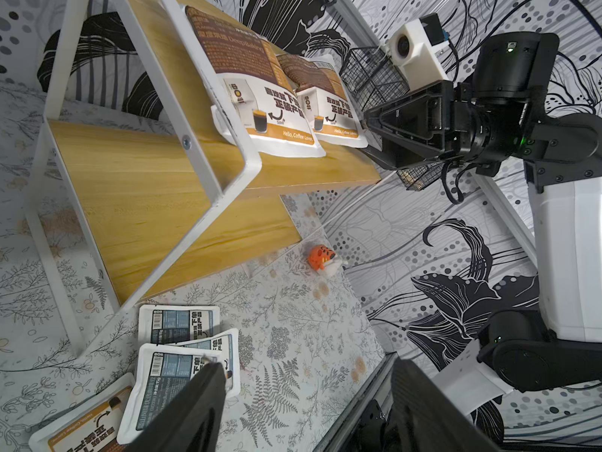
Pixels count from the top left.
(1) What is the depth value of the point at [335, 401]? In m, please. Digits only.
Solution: 0.551
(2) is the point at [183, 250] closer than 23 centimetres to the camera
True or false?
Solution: true
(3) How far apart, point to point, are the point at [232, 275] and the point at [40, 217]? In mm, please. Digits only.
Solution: 297
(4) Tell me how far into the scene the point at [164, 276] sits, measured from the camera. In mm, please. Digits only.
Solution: 267
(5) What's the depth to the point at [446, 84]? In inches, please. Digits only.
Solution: 9.5
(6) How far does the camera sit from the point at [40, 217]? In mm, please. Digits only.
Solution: 356
